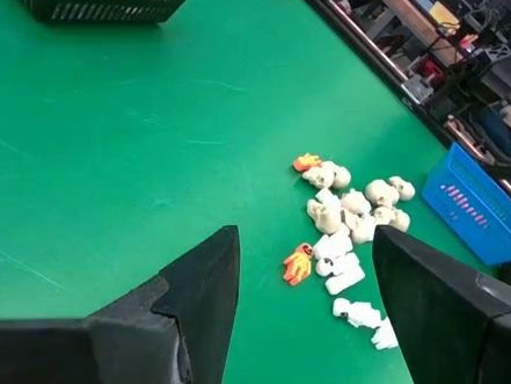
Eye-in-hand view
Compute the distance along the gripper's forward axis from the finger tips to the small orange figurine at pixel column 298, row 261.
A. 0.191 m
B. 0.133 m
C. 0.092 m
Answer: B. 0.133 m
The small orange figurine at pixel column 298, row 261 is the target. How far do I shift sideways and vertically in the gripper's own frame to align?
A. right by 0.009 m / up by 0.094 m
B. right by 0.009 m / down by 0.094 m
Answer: B. right by 0.009 m / down by 0.094 m
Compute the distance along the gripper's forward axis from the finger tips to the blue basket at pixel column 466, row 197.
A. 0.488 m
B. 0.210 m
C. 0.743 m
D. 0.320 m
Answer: D. 0.320 m
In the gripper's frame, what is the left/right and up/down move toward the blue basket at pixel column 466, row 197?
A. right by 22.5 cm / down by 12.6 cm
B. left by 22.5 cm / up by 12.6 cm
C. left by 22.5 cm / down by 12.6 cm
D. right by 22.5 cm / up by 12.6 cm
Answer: A. right by 22.5 cm / down by 12.6 cm
